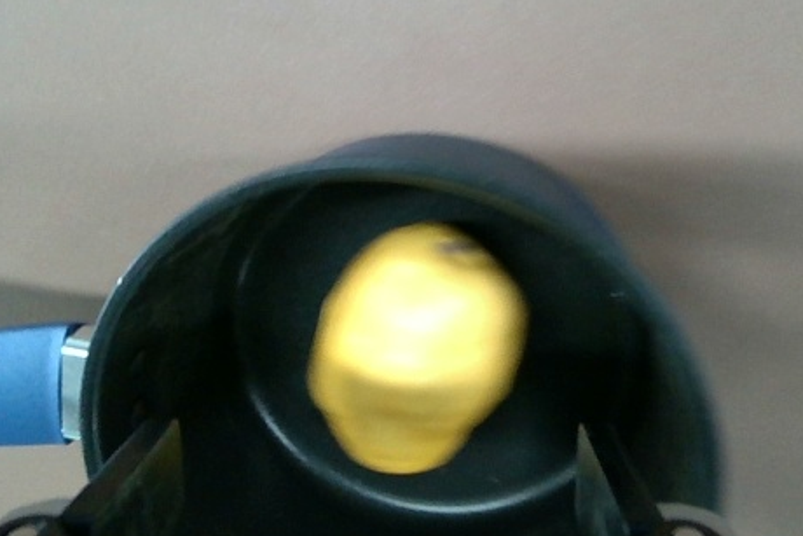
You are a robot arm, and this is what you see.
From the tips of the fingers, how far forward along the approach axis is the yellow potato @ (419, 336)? Something like 37 mm.
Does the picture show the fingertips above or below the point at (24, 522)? The fingertips appear above the point at (24, 522) in the picture.
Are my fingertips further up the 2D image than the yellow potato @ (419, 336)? No.
